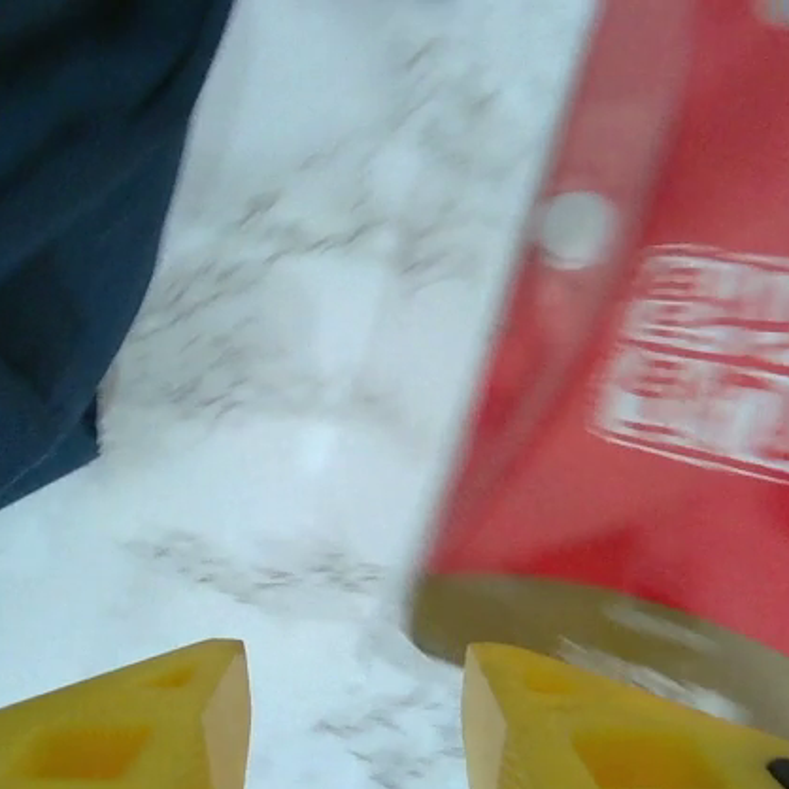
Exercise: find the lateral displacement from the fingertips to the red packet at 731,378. About 5.9 cm right, I think.
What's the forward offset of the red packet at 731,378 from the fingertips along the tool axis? Roughly 4.1 cm.
